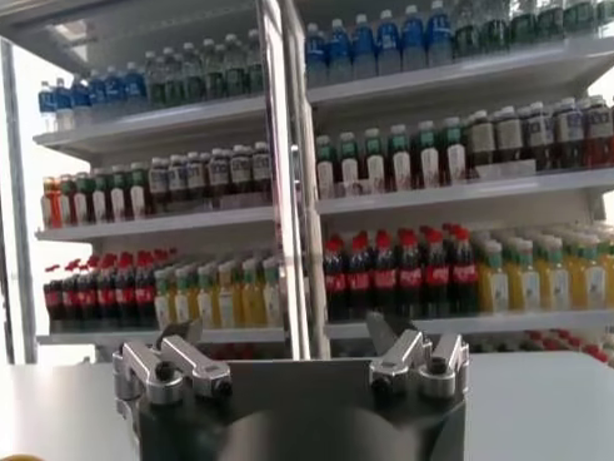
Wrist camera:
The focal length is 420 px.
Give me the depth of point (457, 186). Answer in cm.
114.1 cm
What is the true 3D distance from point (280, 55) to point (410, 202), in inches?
20.9 in
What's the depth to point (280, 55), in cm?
110.4 cm
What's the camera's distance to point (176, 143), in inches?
62.4 in
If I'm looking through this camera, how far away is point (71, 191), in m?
1.375 m
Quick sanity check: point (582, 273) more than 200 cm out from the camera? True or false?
false
